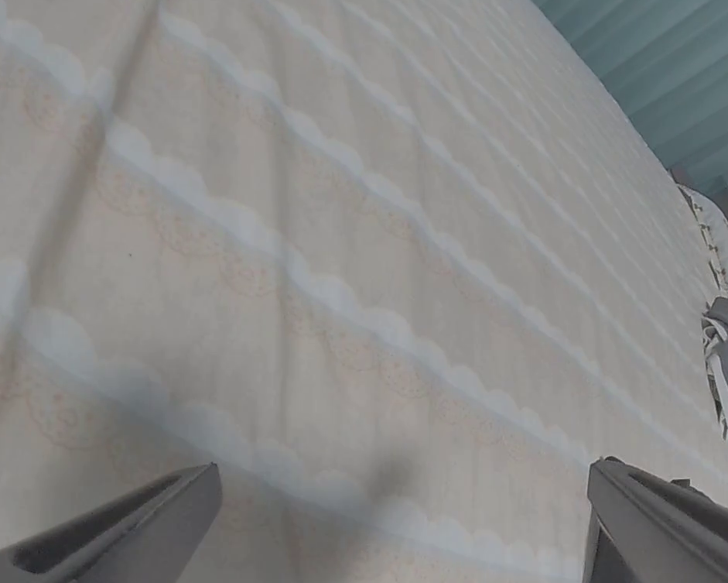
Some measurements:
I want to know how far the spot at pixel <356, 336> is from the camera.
The spot at pixel <356, 336> sits about 177 millimetres away.
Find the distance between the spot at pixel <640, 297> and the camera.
About 432 millimetres from the camera.
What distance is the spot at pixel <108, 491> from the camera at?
It's about 102 millimetres away.
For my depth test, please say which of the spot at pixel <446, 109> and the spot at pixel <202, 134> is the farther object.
The more distant is the spot at pixel <446, 109>.
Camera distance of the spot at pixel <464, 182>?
277 millimetres, roughly.
